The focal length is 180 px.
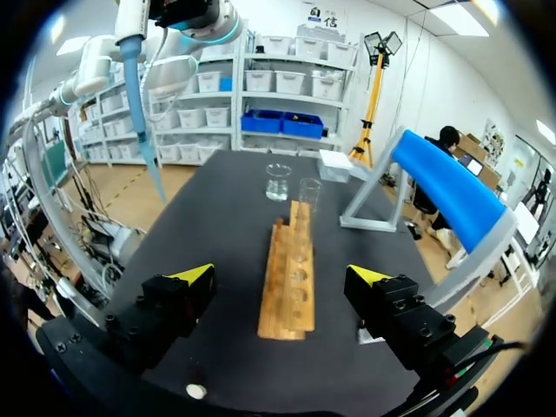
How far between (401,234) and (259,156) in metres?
0.60

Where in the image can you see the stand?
[443, 195]

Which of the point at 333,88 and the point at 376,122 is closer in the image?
the point at 333,88

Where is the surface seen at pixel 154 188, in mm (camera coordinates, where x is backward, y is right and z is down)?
(-1757, -1481, -159)

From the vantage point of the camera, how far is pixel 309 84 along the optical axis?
5.612 ft

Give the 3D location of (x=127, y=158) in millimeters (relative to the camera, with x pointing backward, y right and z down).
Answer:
(-2097, -2472, -706)

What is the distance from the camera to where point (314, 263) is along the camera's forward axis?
34.7 centimetres

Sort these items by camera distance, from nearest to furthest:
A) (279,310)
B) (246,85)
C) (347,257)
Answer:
(279,310), (347,257), (246,85)

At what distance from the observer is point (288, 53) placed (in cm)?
143.8

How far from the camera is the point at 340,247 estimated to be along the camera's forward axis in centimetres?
38.4

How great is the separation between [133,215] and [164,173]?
2.728 ft

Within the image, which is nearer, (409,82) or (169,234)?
(169,234)

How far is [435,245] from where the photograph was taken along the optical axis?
1404 millimetres

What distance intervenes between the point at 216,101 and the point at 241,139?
28.66 inches

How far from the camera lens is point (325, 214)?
47.5 cm

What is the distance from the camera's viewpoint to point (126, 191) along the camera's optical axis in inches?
65.61

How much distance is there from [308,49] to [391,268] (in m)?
1.90

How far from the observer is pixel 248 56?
4.378ft
